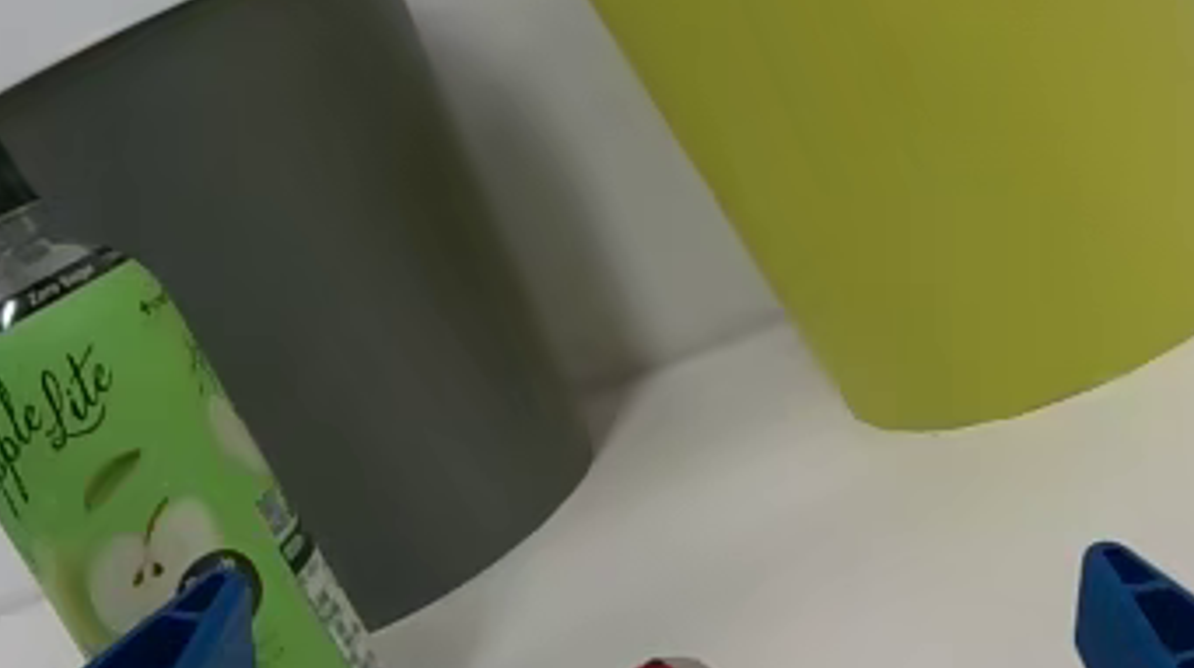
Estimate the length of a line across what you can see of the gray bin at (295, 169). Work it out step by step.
Actual size ≈ 22.4 cm
Opposite edges: (136, 30), (413, 608)
Apparent size = √((413 − 136)² + (608 − 30)²) = 641 px
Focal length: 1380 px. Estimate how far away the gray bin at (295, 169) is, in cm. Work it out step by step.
Distance from the camera = focal length × actual size ÷ apparent size = 1380 × 22.4 ÷ 641 = 48.2 cm
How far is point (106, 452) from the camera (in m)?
0.332
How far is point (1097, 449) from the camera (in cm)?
36.5
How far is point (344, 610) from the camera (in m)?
0.372
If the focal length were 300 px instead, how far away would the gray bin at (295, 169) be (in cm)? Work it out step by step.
Distance from the camera = focal length × actual size ÷ apparent size = 300 × 22.4 ÷ 641 = 10.5 cm
